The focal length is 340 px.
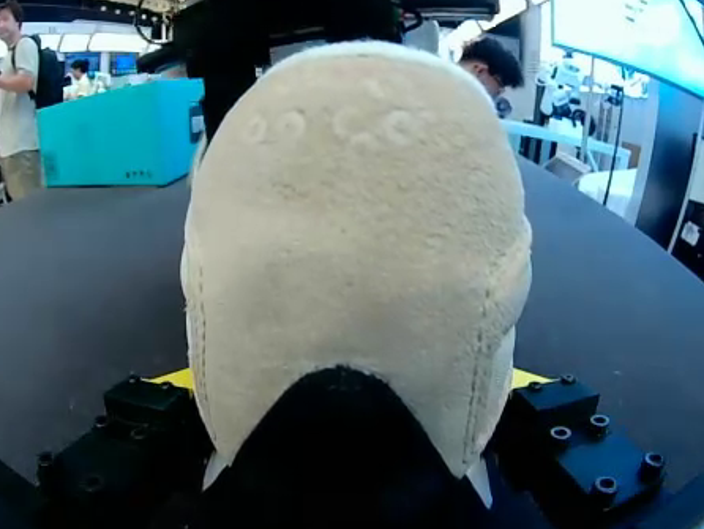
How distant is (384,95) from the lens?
0.048 meters

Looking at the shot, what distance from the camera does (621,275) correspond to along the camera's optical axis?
22.6 cm

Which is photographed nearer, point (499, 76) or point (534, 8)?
point (499, 76)

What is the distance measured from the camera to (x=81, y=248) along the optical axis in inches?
8.83

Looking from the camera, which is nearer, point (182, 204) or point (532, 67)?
point (182, 204)

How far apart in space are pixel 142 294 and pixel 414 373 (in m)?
0.192

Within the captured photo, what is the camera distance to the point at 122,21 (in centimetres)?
459.1

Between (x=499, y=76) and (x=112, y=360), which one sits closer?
(x=112, y=360)

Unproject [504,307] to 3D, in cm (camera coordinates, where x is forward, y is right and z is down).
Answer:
(5.5, 2.7, 0.8)

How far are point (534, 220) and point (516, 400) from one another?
31.9cm

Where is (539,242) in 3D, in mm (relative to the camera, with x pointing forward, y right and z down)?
(279, 176, -18)

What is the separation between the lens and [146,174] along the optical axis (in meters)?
0.373

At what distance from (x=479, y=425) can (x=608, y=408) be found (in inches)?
4.66

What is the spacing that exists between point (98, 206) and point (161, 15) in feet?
27.877

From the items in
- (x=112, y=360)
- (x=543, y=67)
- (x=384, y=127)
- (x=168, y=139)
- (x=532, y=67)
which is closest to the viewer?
(x=384, y=127)

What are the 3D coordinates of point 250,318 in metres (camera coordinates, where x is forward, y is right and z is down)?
(0.054, -0.017, 0.009)

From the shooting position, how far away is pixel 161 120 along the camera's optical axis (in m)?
0.345

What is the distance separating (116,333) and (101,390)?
42 mm

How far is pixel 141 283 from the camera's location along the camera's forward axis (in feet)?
0.629

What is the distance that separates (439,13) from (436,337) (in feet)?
0.343

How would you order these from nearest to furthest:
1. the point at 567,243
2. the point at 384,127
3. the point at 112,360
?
the point at 384,127, the point at 112,360, the point at 567,243

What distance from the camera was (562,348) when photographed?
0.156 metres

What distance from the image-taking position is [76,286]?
17.7cm
